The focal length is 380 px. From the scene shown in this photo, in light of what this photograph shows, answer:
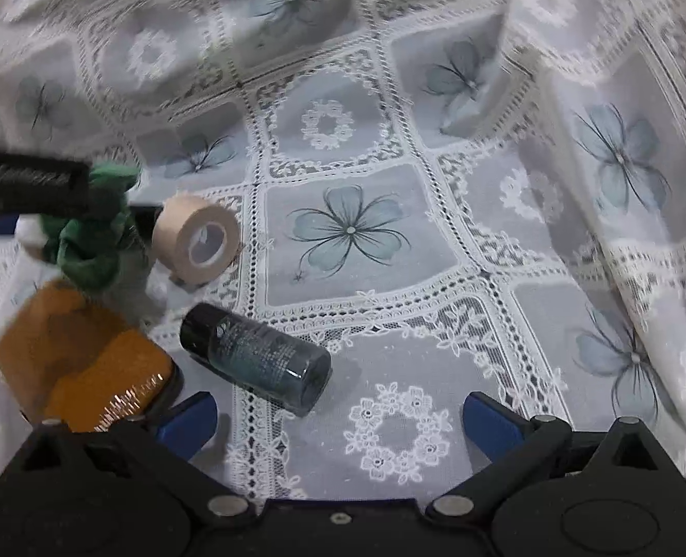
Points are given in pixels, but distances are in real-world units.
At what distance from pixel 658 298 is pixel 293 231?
0.210 metres

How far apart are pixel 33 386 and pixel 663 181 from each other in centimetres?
36.3

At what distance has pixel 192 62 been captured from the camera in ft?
0.855

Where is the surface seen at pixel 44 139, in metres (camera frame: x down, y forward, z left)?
(-0.143, 0.277, 0.293)

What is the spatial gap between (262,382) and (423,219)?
0.138 meters

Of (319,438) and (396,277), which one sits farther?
(396,277)

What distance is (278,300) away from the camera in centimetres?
20.2

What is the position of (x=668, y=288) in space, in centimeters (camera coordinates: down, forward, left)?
(0.2, 14.1, -16.2)

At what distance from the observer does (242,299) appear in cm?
20.6

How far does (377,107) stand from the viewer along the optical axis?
11.61 inches

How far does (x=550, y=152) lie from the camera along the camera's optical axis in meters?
0.202

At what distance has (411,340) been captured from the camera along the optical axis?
174 mm

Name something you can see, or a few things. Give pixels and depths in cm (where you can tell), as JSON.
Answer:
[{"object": "beige tape roll", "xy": [196, 240], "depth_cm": 20.3}, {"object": "lace tablecloth", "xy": [359, 280]}, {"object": "dark bottle", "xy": [255, 358], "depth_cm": 15.3}, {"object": "orange packet", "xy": [80, 358], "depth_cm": 16.2}]

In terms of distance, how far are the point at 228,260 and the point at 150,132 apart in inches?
6.91

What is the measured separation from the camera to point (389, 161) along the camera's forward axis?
27.7 centimetres

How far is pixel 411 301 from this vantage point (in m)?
0.189

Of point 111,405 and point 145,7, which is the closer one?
point 111,405

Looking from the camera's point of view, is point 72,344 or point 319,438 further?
point 72,344
